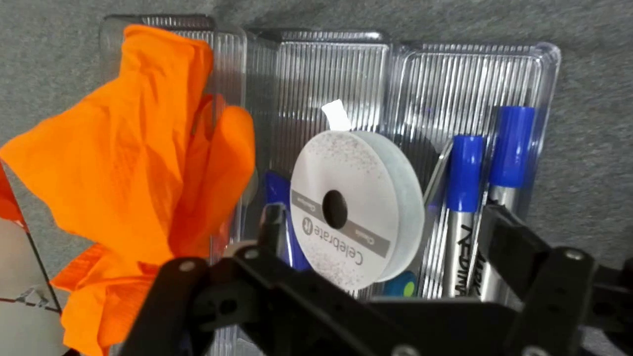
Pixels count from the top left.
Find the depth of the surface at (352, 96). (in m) approximately 0.211 m
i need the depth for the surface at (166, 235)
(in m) approximately 0.139 m
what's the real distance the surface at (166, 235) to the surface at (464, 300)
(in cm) approximately 10.6 cm
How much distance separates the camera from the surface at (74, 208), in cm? approximately 15.3 cm
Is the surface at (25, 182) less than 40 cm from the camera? yes
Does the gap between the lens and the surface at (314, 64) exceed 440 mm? no
